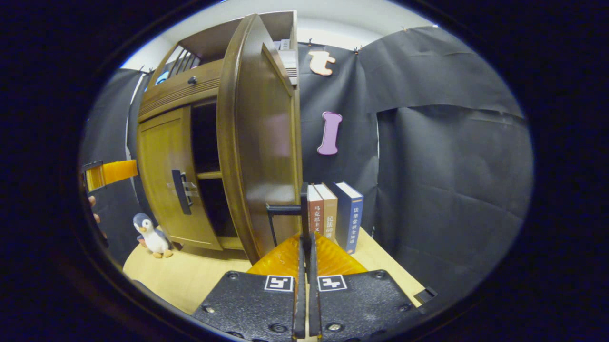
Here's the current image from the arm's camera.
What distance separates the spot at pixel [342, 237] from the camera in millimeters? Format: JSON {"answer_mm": 509}
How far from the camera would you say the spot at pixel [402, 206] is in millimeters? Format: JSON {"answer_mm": 736}
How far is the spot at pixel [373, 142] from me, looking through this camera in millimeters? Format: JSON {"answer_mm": 1048}
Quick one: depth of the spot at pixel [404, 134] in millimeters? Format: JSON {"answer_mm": 655}
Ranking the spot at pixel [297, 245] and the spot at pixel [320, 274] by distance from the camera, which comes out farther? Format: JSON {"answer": "spot at pixel [297, 245]"}
